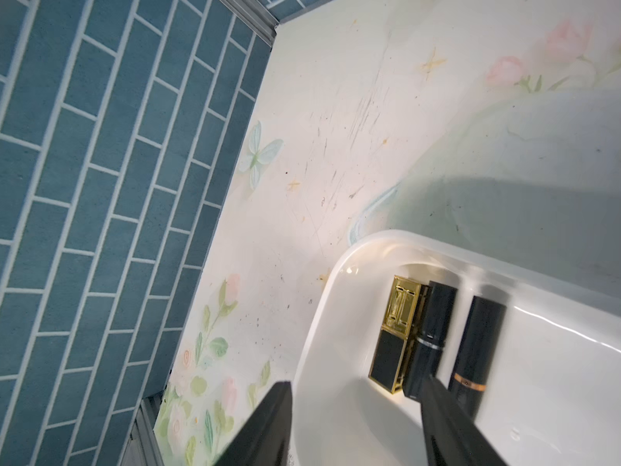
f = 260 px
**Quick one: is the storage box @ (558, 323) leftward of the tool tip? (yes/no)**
no

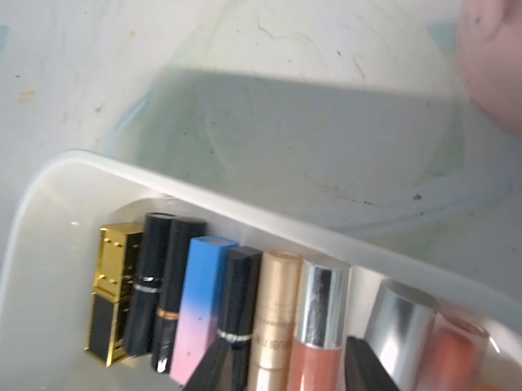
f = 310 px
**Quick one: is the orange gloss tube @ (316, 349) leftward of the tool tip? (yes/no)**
no

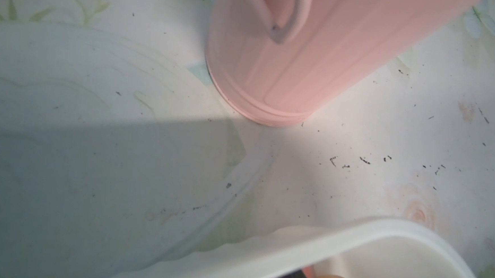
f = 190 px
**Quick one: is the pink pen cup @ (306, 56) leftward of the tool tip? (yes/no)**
no

